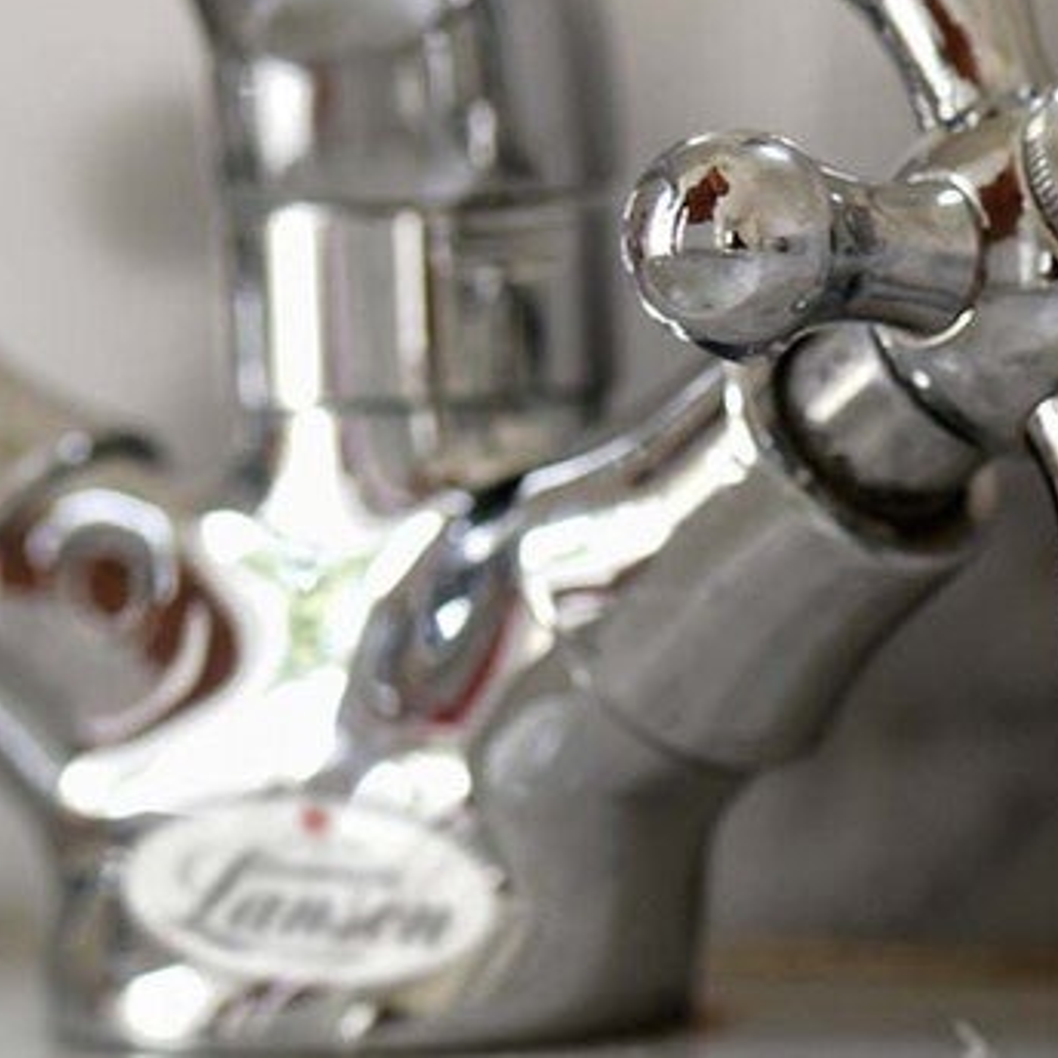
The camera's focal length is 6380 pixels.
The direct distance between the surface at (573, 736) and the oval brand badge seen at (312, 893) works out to 2.5 centimetres.
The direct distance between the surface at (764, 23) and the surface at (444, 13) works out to 6.1 centimetres.
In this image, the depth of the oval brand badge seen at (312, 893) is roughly 51.6 centimetres.
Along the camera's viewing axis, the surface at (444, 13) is 51.8 centimetres out.
